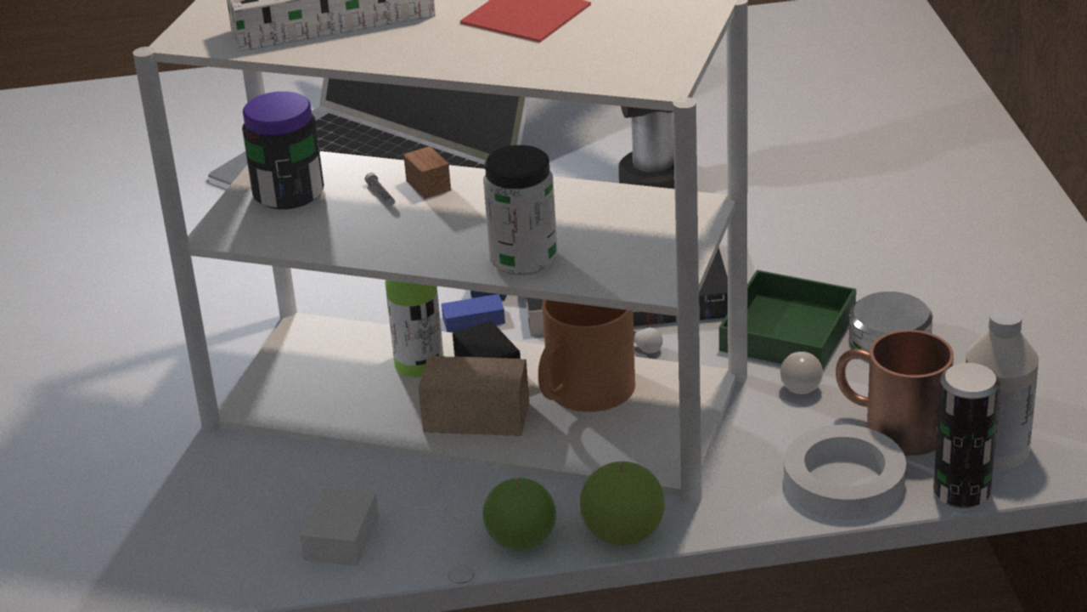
Depth reading at the bulb at [648, 340]? Answer: The bulb at [648, 340] sits 2.11 meters from the camera.
Which is more close to camera, pixel [130, 216] or the bottle at [1015, 383]? Answer: For pixel [130, 216] versus the bottle at [1015, 383], closer to the camera is the bottle at [1015, 383].
What's the camera's distance to the jar at [520, 210]? Answer: The camera is separated from the jar at [520, 210] by 1.82 meters.
